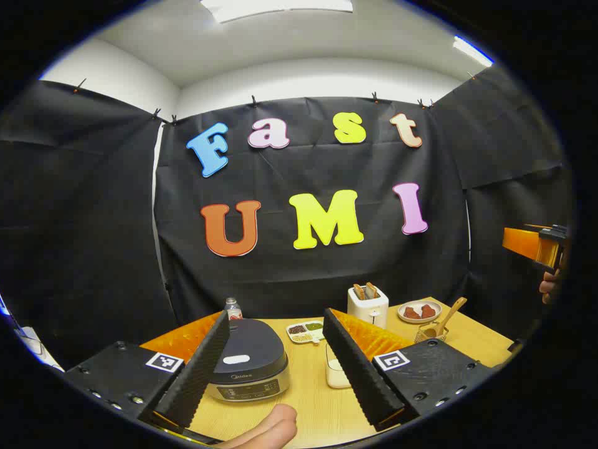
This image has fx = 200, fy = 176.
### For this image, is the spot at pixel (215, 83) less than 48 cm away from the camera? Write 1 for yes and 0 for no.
0

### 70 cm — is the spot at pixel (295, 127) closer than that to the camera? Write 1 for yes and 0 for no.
0

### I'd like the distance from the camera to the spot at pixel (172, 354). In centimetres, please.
6.5 cm

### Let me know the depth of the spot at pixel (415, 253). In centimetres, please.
85.0 cm

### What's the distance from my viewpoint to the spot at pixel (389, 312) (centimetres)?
71.4 cm

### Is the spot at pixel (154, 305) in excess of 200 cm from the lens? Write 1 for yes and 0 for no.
0

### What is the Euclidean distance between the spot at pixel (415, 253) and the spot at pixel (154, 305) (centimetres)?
132.9 cm

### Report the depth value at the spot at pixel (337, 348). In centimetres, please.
10.2 cm

